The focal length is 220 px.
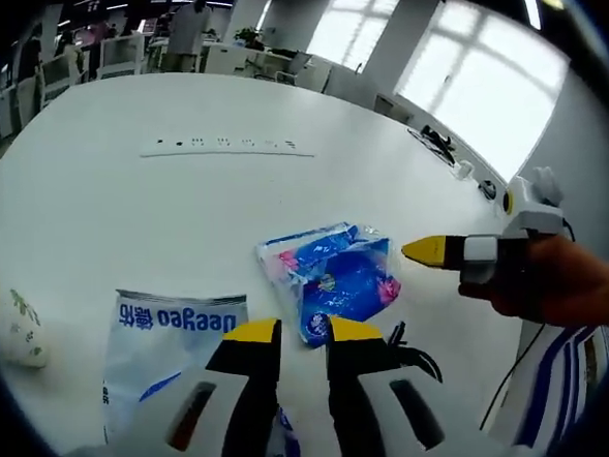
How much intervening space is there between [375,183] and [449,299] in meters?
0.254

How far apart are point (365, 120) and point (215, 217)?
32.23 inches

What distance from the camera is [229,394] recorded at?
0.050 metres

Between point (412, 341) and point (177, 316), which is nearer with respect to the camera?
point (177, 316)

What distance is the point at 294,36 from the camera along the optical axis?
136.86 inches

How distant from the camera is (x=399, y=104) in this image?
2.075 meters

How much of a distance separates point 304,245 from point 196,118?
1.076 feet

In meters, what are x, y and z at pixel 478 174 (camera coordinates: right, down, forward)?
(1.709, -0.521, 1.600)

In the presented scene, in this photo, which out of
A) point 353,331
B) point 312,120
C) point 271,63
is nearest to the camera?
point 353,331

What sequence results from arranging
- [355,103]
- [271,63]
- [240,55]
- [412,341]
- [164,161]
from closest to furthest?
[412,341]
[164,161]
[355,103]
[240,55]
[271,63]

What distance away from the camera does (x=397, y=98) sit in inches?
86.18

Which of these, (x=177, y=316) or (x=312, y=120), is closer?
(x=177, y=316)

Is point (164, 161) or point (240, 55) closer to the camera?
point (164, 161)

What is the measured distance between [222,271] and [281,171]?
0.186 m

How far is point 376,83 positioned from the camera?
7.718ft

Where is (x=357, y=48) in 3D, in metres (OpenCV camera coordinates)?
(0.838, -2.832, 2.501)

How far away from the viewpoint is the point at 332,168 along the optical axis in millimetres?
380

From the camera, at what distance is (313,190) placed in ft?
1.018

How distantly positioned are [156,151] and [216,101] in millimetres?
263

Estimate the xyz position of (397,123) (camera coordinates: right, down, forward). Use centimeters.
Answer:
(60.3, -67.5, 120.7)

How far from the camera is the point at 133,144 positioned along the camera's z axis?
23.9 cm

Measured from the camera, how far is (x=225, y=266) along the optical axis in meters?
0.185

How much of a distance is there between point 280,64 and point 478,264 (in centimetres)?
350.8
